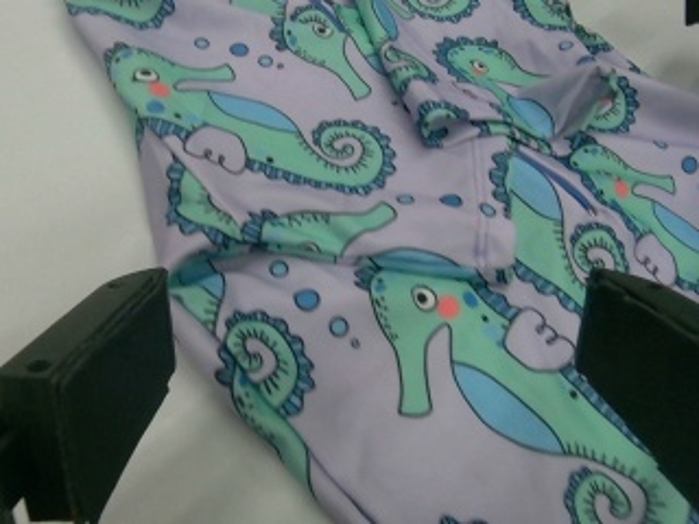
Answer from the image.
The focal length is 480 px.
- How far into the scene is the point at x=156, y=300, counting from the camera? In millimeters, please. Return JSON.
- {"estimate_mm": 84}
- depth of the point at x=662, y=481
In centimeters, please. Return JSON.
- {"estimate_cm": 14.1}
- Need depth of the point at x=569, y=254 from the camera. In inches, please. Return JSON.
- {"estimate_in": 7.1}
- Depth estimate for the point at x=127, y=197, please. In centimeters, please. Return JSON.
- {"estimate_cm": 16.3}
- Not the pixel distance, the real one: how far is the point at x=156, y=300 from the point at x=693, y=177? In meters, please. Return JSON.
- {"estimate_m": 0.251}
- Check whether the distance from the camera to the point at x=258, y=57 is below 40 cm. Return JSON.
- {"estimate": true}
